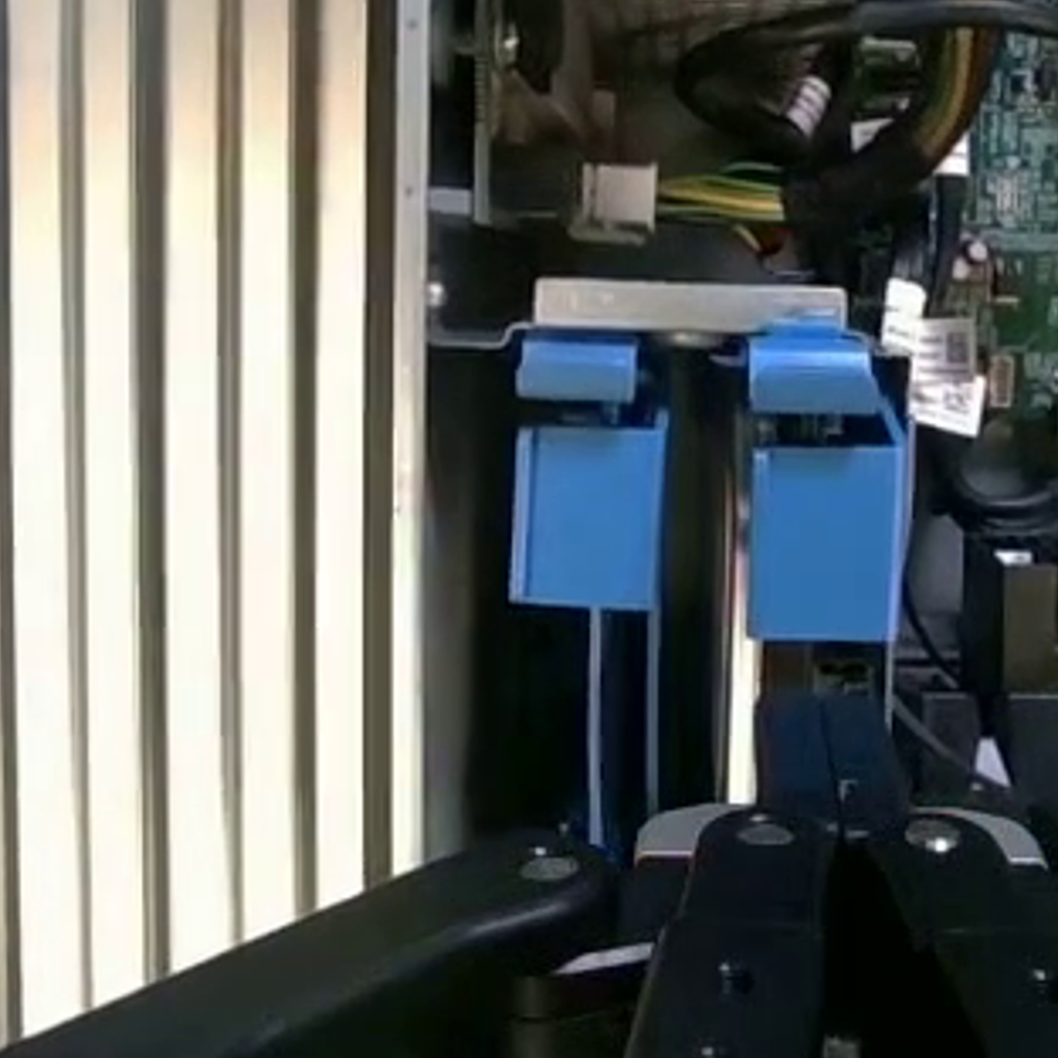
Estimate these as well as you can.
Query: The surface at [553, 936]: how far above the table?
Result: 25.1 centimeters
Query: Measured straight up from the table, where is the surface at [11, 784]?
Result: 0.0 centimeters
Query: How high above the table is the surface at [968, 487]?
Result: 2.2 centimeters
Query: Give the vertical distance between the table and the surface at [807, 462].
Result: 15.7 centimeters
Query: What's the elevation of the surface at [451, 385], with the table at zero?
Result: 15.7 centimeters
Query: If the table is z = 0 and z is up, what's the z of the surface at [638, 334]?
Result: 15.5 centimeters
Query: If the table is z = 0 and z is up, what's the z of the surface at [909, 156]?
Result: 8.7 centimeters
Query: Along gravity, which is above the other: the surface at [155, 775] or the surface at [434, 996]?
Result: the surface at [434, 996]
